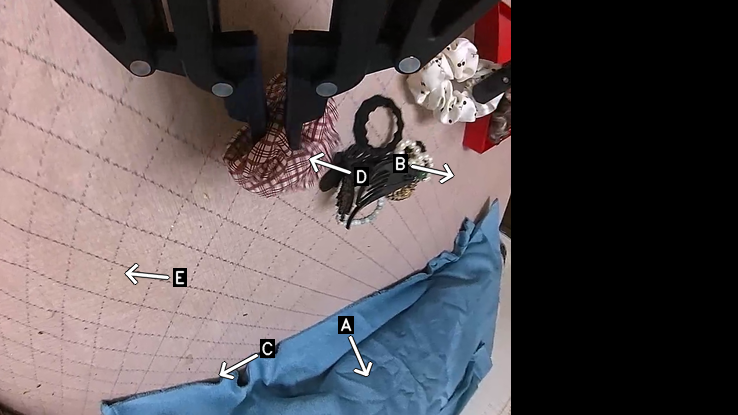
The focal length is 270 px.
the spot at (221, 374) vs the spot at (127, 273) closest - the spot at (127, 273)
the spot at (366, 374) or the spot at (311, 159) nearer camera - the spot at (311, 159)
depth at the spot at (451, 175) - 0.325m
